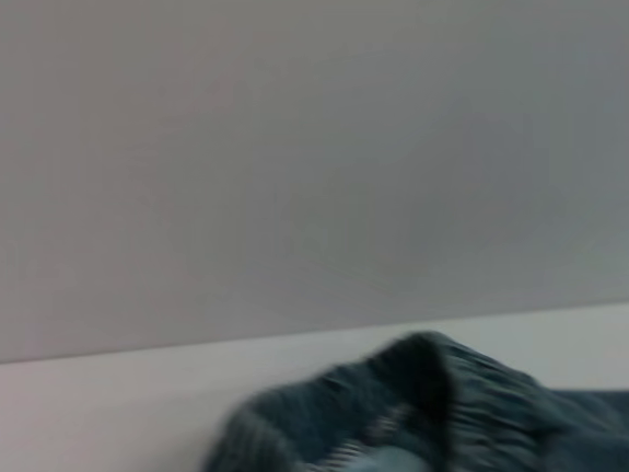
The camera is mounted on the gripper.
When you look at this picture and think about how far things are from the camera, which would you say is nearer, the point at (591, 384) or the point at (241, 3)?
point at (241, 3)
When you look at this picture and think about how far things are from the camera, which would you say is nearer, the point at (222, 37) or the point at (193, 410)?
point at (222, 37)
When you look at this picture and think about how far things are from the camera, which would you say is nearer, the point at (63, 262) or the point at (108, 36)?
point at (108, 36)
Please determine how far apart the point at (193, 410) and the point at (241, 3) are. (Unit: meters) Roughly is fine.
0.21
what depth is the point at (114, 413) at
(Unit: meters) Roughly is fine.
0.36
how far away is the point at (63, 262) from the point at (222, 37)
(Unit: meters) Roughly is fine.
0.14
